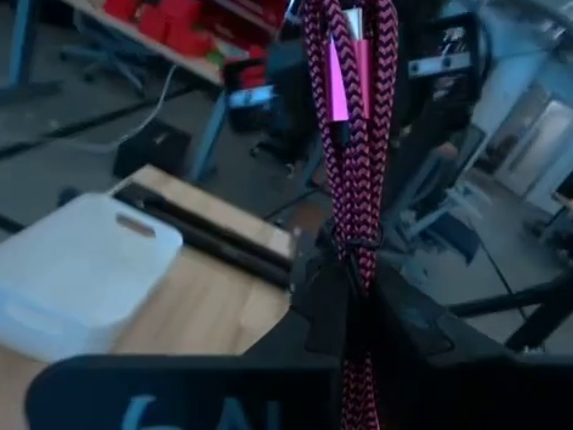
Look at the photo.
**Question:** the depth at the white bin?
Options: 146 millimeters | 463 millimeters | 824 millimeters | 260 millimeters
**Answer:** 463 millimeters

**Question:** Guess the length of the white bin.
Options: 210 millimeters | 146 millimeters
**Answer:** 210 millimeters

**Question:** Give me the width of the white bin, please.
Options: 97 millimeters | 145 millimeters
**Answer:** 145 millimeters

